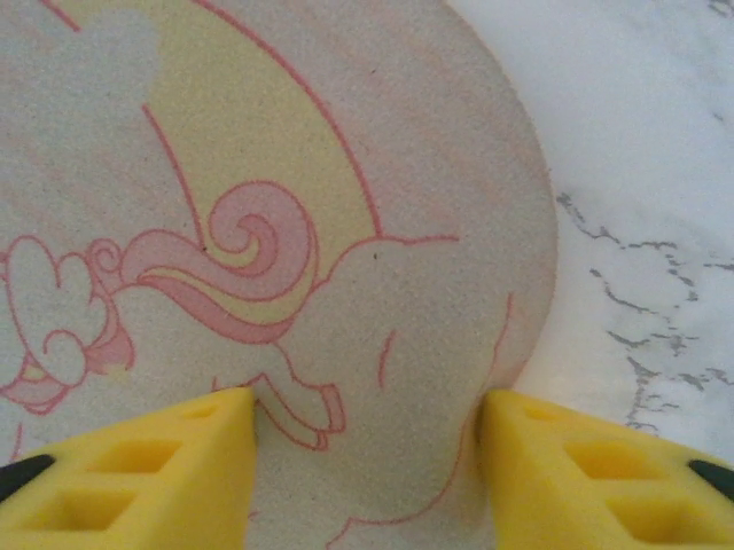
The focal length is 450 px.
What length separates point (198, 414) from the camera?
0.080 meters

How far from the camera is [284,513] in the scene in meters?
0.097

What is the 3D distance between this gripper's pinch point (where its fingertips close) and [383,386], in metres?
0.009

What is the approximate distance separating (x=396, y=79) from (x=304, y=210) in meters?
0.029

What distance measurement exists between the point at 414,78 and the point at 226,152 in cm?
3.7

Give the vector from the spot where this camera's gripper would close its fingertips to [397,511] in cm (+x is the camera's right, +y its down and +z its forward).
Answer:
(0.6, 2.2, 0.1)

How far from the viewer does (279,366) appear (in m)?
0.090

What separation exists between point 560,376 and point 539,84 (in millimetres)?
56

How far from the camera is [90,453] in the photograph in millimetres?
66

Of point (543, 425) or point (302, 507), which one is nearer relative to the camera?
point (543, 425)

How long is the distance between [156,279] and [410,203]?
51 millimetres

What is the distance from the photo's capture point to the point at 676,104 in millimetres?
80

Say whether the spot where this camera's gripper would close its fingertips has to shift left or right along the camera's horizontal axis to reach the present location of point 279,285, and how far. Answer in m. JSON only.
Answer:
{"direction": "left", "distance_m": 0.018}

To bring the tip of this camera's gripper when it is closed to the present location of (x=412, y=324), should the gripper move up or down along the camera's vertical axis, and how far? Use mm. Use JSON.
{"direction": "up", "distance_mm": 20}

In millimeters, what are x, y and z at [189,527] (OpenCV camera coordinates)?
(-24, 35, 61)

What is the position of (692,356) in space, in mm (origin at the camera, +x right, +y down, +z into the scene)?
(65, 17, 88)

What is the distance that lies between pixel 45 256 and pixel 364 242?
6.2cm

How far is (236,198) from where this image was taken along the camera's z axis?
84mm

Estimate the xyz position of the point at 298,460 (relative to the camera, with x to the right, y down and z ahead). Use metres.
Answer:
(-0.014, 0.039, 0.094)

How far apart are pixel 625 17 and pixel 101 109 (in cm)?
9.5

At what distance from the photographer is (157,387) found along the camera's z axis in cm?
9.1

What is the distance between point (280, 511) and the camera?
0.097 metres

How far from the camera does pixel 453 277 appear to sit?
0.282 feet
